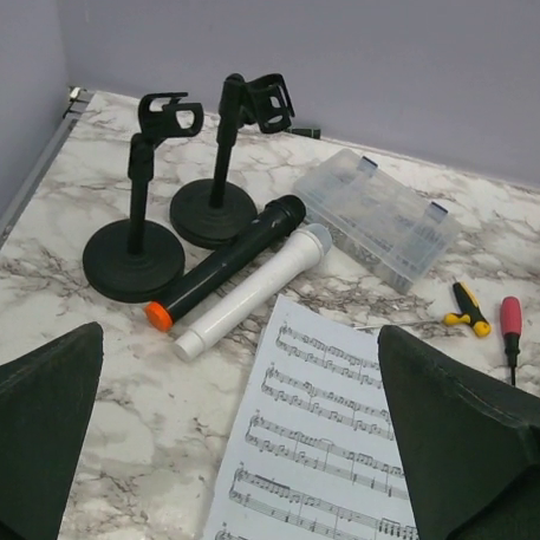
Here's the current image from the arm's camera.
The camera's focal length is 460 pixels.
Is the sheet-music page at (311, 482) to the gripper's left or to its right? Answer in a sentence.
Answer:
That's right.
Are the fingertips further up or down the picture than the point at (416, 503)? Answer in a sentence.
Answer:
In the picture, the fingertips appear further up.
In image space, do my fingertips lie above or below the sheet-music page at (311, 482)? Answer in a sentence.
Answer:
In the 2D image, the fingertips are above the sheet-music page at (311, 482).
